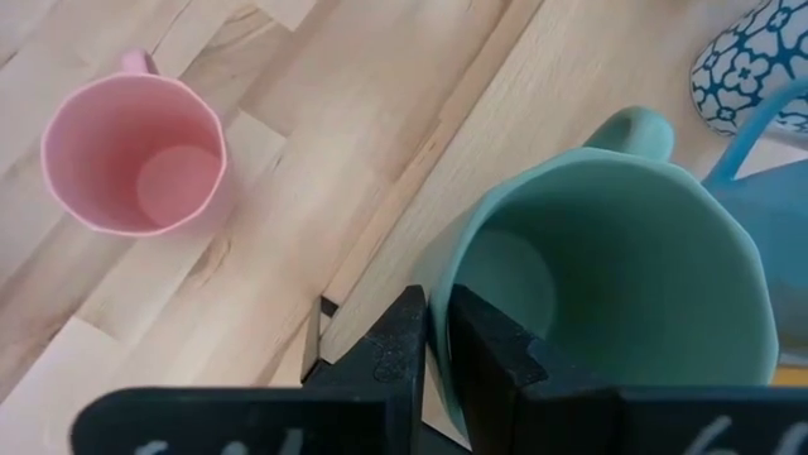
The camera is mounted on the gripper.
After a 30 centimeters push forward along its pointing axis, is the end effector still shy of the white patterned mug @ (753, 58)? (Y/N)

N

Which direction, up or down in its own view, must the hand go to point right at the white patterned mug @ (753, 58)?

up

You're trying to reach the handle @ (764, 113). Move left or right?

right

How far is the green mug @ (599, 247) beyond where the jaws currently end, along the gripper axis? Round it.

around 4 centimeters

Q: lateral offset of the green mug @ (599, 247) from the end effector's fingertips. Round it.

6 centimeters to the right

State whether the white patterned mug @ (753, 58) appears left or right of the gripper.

right

